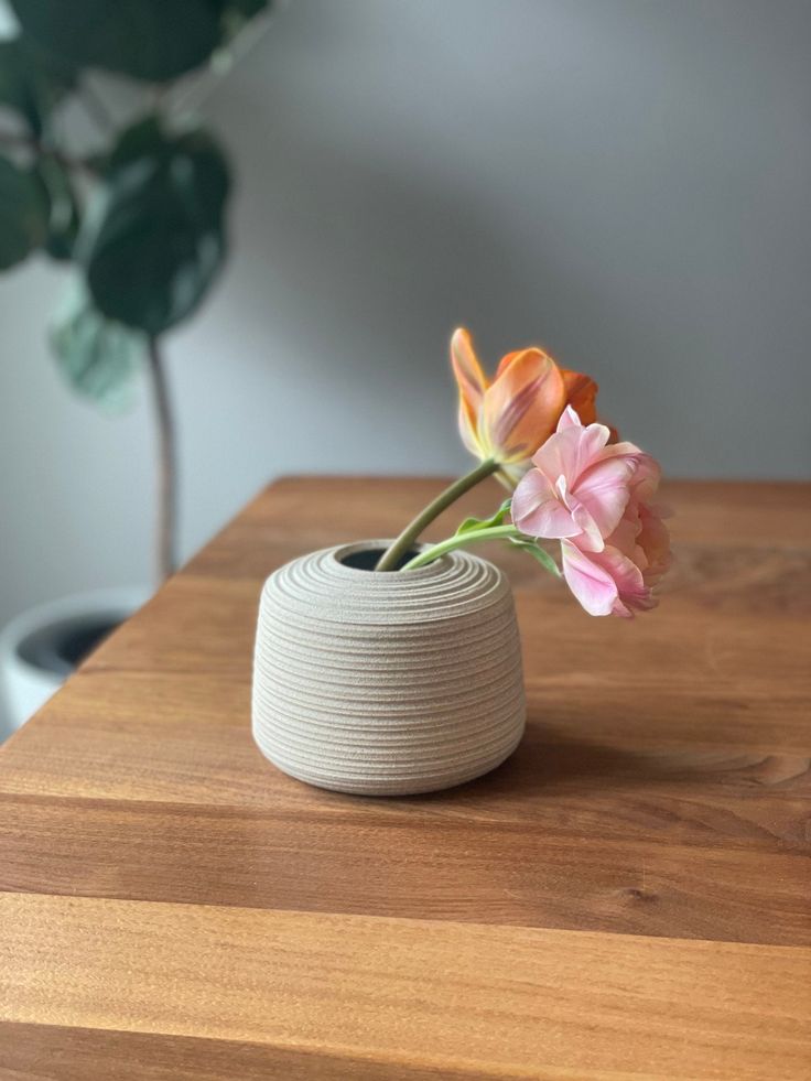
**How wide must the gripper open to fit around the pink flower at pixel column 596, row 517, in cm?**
About 7.4 cm, judging by the image.

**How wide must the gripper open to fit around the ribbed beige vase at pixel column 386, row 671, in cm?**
About 15.5 cm, judging by the image.

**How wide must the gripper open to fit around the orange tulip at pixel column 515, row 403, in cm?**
About 7.8 cm, judging by the image.

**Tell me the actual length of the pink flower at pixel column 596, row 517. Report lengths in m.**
Around 0.111 m long.

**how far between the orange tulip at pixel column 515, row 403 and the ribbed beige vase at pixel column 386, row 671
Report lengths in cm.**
My estimate is 16.9 cm.

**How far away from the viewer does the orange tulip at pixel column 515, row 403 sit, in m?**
Its depth is about 1.026 m.

